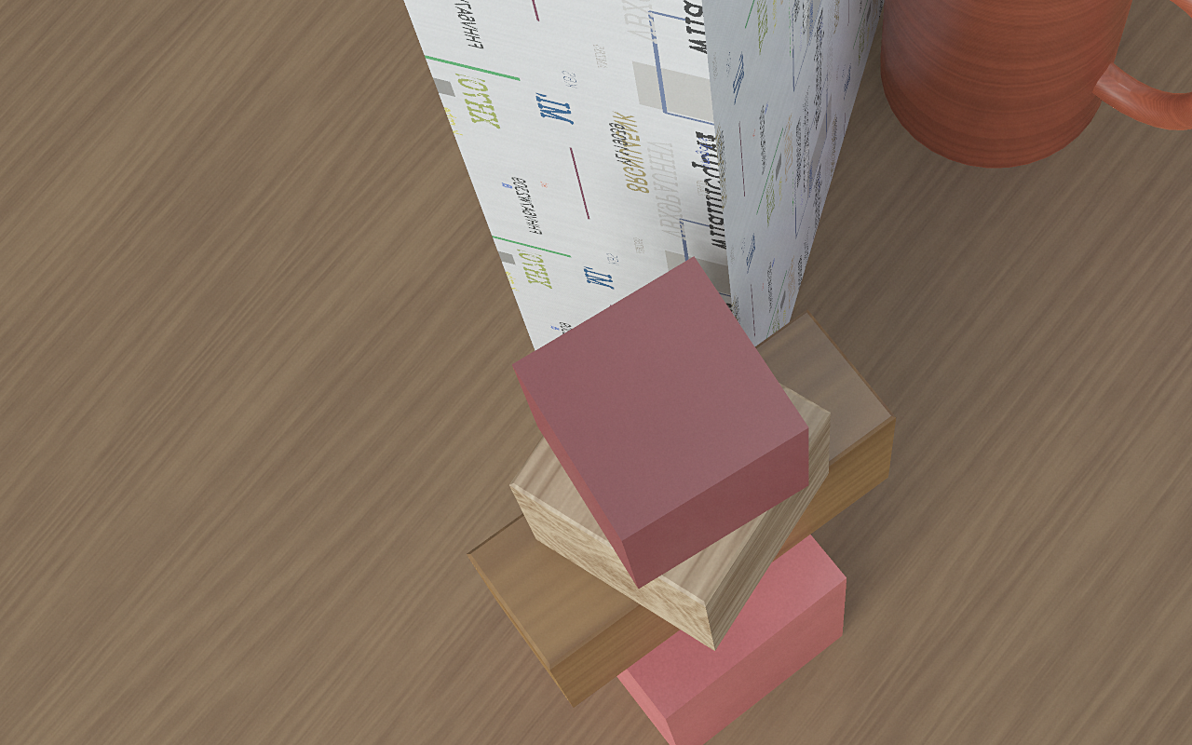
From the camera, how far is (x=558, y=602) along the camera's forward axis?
465 mm

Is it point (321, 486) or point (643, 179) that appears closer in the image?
point (643, 179)

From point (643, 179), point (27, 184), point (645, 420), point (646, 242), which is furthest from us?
point (27, 184)

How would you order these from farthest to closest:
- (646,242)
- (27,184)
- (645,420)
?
(27,184), (646,242), (645,420)

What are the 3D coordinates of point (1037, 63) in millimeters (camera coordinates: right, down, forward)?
(115, -80, 555)

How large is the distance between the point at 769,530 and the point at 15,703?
26.0 centimetres

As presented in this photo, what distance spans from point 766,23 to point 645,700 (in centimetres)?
18.9

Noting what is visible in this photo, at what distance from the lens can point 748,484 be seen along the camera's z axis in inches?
15.53

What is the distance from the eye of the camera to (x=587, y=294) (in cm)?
49.9

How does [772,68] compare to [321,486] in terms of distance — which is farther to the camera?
[321,486]

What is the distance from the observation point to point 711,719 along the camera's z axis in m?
0.549

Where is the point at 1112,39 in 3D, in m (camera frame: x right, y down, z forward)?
(0.137, -0.089, 0.567)

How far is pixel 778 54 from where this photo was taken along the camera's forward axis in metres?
0.444

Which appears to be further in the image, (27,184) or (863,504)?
(27,184)

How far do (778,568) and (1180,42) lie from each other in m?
0.221

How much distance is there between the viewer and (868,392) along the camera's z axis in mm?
474

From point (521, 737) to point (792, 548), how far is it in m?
0.108

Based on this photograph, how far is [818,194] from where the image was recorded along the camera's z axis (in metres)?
0.594

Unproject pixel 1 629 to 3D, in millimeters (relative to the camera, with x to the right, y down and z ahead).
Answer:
(-168, 73, 602)

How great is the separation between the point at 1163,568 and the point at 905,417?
3.17 inches

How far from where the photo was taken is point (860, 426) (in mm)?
471

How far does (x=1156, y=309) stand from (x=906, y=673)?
126 mm

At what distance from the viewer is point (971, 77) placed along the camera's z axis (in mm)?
567
